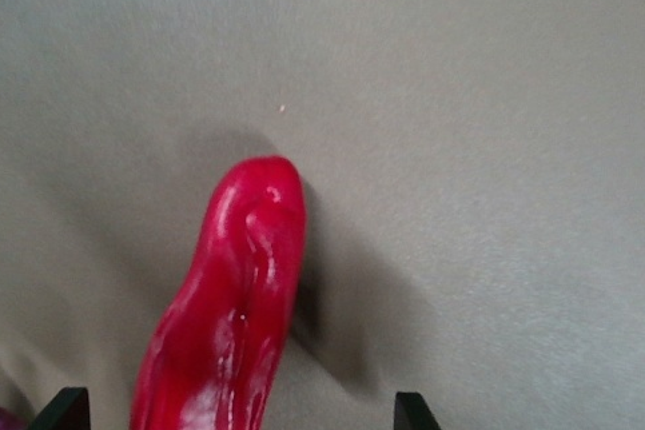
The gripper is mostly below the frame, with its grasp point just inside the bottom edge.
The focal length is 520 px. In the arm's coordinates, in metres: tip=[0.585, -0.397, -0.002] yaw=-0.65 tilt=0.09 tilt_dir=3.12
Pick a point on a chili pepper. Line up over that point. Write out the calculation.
Chili pepper: pixel (221, 349)
Where the gripper would land: (242, 421)
Offset right in the image ≈ -0.001 m
Offset up in the image ≈ 0.036 m
Image right, in the arm's axes = (cos(yaw), sin(yaw)) = (cos(-0.65), sin(-0.65)) = (0.796, -0.605)
Image up, in the arm's axes = (-sin(yaw), cos(yaw)) = (0.605, 0.796)
Move = offset right × image right + offset up × image up = -0.001 × (0.796, -0.605) + 0.036 × (0.605, 0.796) = (0.021, 0.029) m
Target = tip + move = (0.585, -0.397) + (0.021, 0.029) = (0.606, -0.368) m
Length of the move = √(0.021² + 0.029²) = 0.036 m
Lined up to begin with (within 0.02 m)? 0.036 ≥ 0.02, so no
